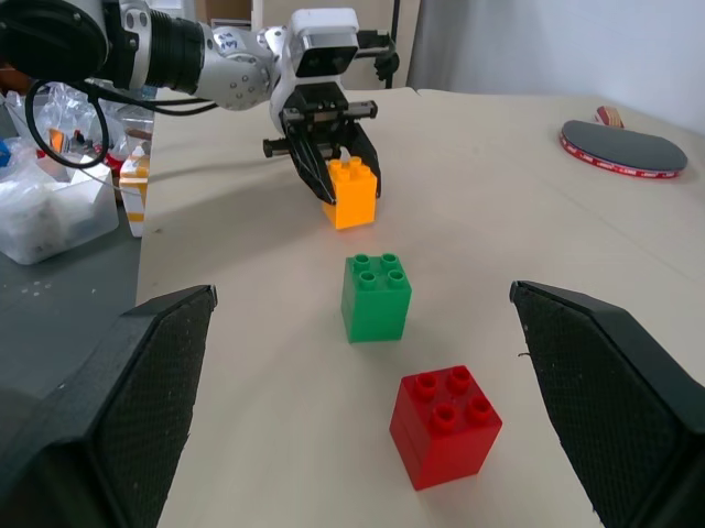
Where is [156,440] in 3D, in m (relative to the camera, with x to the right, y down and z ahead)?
(-0.030, 0.029, 0.070)

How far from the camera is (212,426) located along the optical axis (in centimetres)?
19.7

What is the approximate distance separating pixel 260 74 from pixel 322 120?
0.07 m

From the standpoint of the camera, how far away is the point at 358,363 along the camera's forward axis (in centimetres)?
23.8

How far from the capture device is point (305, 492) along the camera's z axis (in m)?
0.18

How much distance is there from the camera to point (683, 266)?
0.35 m

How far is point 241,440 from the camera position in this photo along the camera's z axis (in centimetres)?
19.3

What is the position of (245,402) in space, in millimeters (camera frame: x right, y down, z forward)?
(-48, 68, 210)

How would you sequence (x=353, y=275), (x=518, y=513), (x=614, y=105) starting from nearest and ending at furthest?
(x=518, y=513) → (x=353, y=275) → (x=614, y=105)

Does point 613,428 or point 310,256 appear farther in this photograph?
point 310,256

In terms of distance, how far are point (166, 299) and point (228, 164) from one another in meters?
0.36

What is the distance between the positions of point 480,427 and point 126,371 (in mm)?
139

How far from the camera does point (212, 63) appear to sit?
341 millimetres

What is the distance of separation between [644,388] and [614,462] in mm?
14

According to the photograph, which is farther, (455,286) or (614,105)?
(614,105)

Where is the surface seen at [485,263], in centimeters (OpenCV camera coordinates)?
(10.6, 0.1, 32.8)

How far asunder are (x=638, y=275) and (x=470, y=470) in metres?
0.24

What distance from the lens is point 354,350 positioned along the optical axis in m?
0.25

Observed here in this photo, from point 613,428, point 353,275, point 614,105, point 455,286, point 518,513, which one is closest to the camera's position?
point 613,428

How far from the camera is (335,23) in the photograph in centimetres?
30.4

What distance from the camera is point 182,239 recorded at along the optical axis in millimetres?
318

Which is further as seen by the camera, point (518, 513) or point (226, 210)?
point (226, 210)

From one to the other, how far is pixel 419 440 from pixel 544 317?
0.10m
